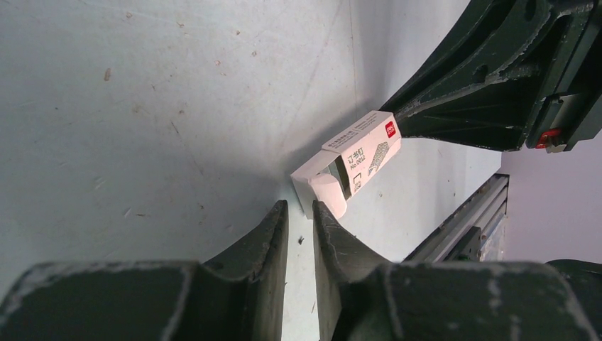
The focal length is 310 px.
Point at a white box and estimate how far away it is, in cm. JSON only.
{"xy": [331, 177], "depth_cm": 15.2}
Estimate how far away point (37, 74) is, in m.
0.082
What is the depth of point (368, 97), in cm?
20.1
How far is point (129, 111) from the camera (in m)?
0.099
